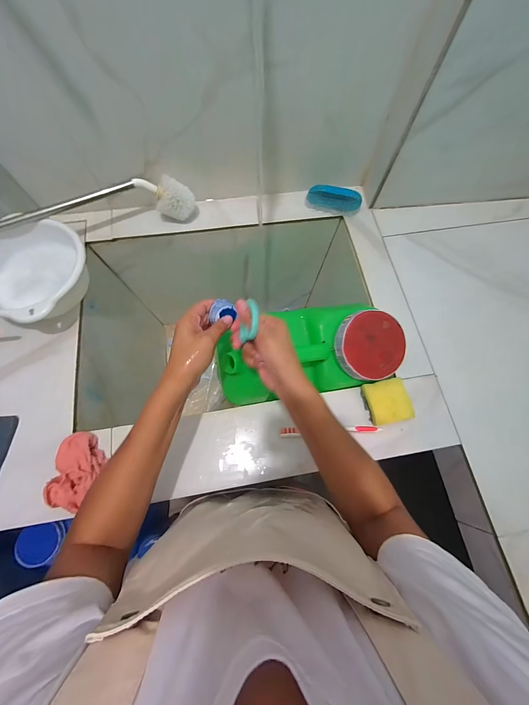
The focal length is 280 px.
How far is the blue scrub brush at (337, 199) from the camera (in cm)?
63.3
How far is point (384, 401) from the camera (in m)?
0.484
